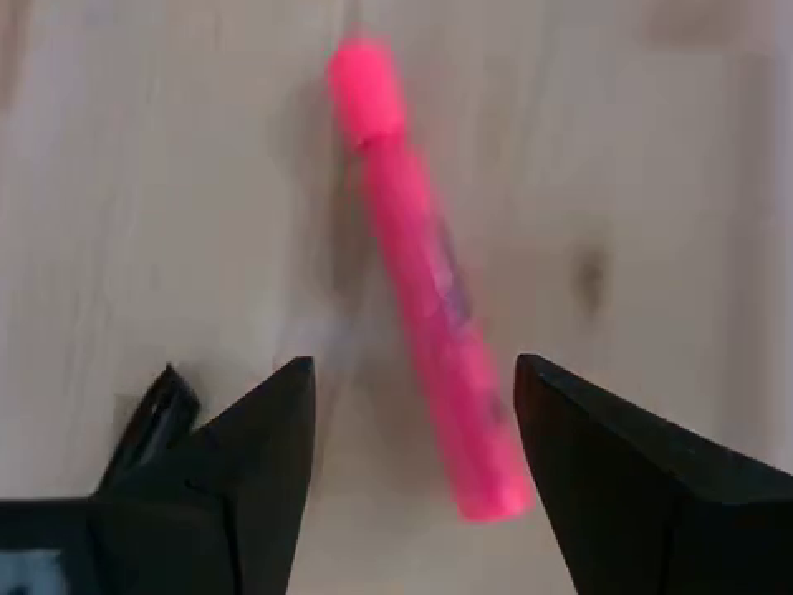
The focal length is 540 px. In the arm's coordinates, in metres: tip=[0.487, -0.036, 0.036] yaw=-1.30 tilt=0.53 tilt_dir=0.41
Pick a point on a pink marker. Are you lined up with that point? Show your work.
Pink marker: at (452, 360)
Spot straight below the gripper: (425, 385)
Gap right in the image ≈ 0.007 m
Gap up in the image ≈ 0.006 m
Image right, in the arm's axes = (cos(yaw), sin(yaw)) = (cos(-1.30), sin(-1.30)) = (0.267, -0.964)
Image up, in the arm's axes = (-sin(yaw), cos(yaw)) = (0.964, 0.267)
Move = gap right × image right + gap up × image up = 0.007 × (0.267, -0.964) + 0.006 × (0.964, 0.267) = (0.008, -0.005) m
Target = tip + move = (0.487, -0.036) + (0.008, -0.005) = (0.495, -0.041) m
Distance to move = √(0.008² + (-0.005)²) = 0.009 m
Lined up (within 0.02 m)? 0.009 < 0.02, so yes
